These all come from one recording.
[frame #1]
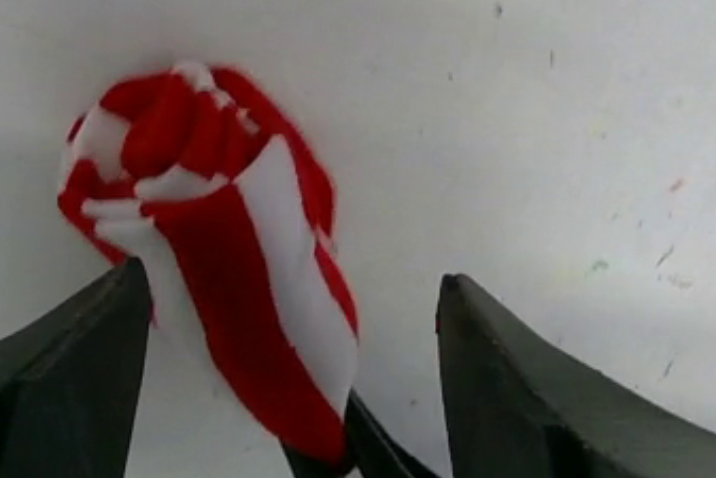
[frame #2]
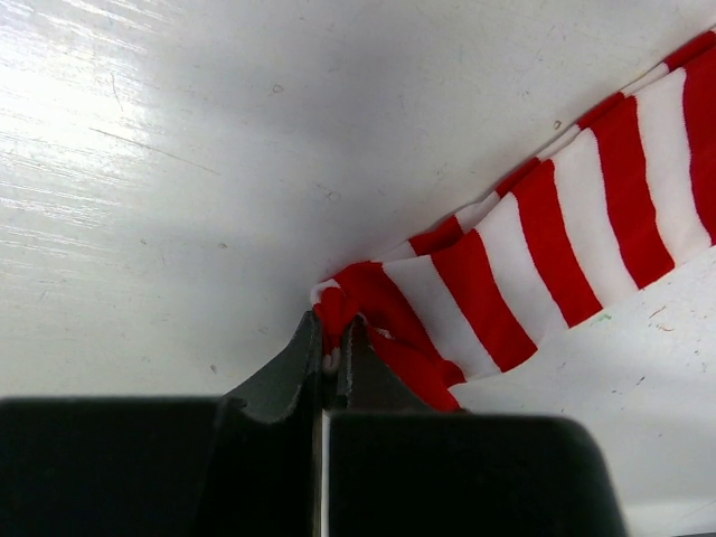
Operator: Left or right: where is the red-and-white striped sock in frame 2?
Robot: right
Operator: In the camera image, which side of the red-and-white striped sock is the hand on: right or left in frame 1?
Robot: right
